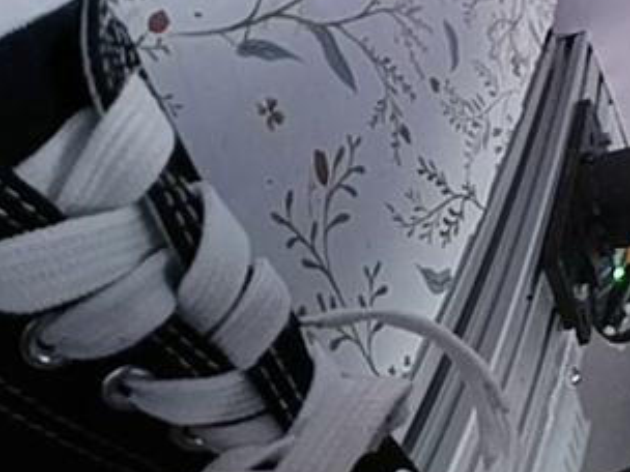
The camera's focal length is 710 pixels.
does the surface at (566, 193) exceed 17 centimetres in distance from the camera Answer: yes
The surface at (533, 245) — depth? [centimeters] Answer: about 35.4 centimetres
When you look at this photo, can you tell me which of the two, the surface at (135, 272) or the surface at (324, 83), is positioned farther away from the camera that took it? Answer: the surface at (324, 83)
